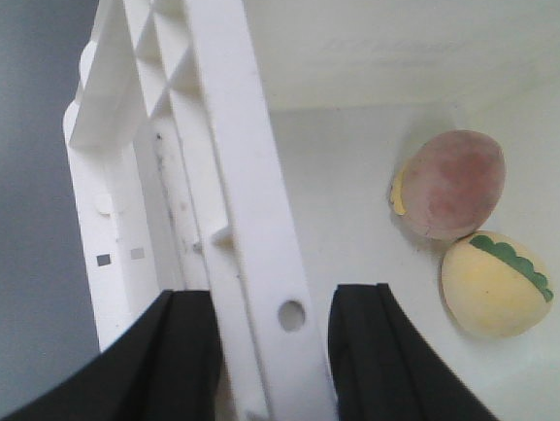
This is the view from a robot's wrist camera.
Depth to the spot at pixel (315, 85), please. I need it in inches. 13.3 in.
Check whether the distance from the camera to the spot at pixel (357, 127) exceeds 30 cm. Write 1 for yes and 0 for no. 1
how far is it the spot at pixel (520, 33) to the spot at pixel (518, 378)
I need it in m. 0.266 m.
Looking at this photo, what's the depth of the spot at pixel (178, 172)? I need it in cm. 12.8 cm.
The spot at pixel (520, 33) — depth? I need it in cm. 32.2 cm.
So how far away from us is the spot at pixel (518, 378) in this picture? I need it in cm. 39.6 cm.
